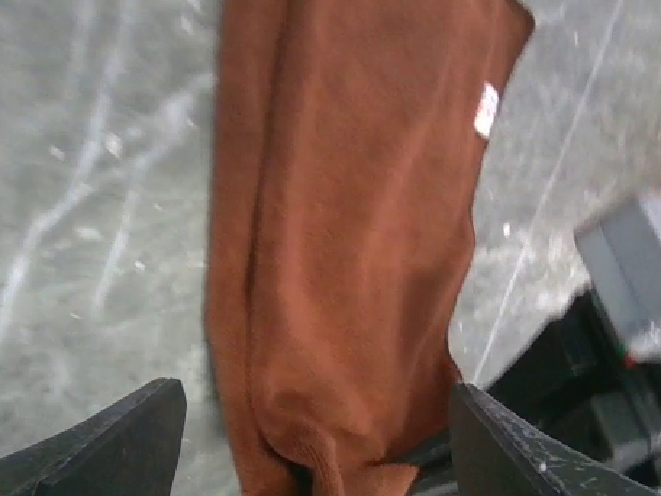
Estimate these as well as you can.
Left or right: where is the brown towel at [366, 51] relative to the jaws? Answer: My answer: right.
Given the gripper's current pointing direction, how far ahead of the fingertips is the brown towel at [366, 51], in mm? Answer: 170 millimeters from the fingertips.
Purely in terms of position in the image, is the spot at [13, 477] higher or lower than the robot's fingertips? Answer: The spot at [13, 477] is lower in the image.
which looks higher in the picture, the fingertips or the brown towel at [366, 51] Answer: In the picture, the brown towel at [366, 51] appears higher than the fingertips.
